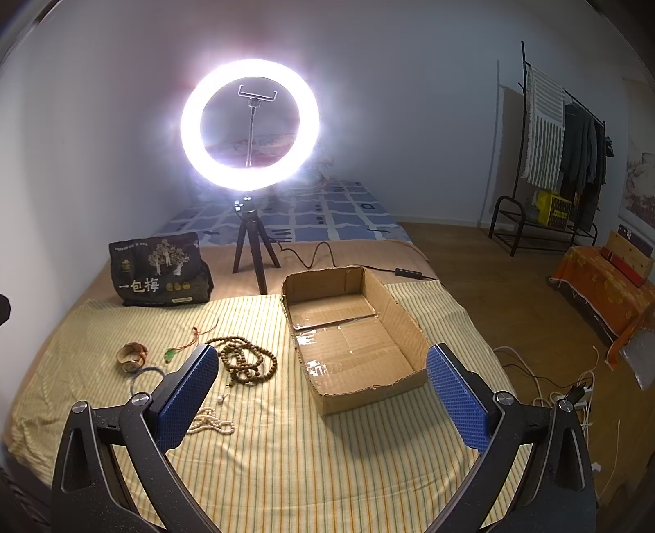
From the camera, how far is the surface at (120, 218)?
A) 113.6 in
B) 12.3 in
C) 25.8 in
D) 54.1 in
C)

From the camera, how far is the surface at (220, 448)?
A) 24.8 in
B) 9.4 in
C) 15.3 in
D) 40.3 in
B)

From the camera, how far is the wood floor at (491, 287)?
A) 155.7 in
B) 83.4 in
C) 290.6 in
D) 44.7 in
D)

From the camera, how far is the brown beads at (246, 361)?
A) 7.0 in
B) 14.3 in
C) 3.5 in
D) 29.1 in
B)

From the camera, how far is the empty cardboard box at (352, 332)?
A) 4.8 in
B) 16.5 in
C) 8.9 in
B)

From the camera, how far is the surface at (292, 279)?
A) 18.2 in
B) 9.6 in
A)

